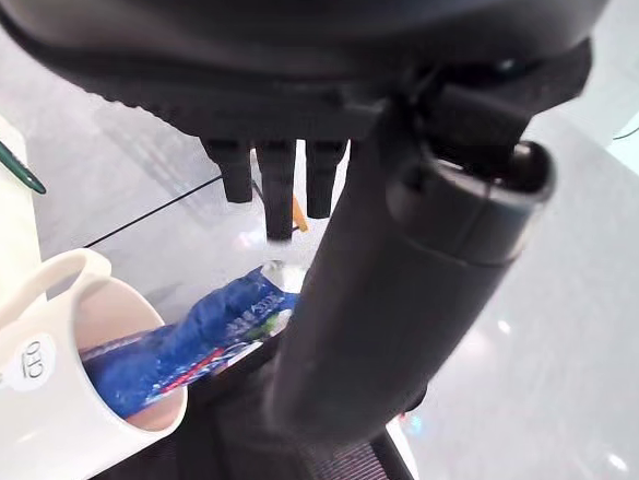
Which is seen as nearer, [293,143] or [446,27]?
[446,27]

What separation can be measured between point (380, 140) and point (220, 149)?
0.201ft

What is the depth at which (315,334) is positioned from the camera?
7.7cm

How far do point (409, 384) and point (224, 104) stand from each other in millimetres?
67

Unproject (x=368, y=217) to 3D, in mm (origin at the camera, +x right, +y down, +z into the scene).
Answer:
(9, -4, 61)

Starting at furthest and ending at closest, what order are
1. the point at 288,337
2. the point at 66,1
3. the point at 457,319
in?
the point at 288,337
the point at 457,319
the point at 66,1

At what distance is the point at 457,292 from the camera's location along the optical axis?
0.059m

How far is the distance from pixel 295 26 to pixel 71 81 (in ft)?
0.124

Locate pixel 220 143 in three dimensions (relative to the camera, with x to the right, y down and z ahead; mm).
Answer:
(-30, -29, 100)

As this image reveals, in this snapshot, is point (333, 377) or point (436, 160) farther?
point (333, 377)

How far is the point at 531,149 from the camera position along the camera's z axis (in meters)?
0.055

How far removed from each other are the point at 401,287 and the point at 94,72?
0.061 meters

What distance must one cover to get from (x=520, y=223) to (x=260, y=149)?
0.068m

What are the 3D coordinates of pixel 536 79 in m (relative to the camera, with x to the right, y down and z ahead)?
(0.030, -0.022, 0.046)

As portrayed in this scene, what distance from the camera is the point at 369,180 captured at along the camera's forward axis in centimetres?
6.0

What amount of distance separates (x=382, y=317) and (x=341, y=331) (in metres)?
0.011

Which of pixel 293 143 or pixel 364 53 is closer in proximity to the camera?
pixel 364 53

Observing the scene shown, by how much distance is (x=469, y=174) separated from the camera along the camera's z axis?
2.07 inches

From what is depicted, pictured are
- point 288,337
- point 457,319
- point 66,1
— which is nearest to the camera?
point 66,1

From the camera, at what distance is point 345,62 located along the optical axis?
1.96 inches

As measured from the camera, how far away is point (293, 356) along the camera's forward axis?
0.084 m

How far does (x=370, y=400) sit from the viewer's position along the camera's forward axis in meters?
0.077

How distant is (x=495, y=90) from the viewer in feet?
0.155
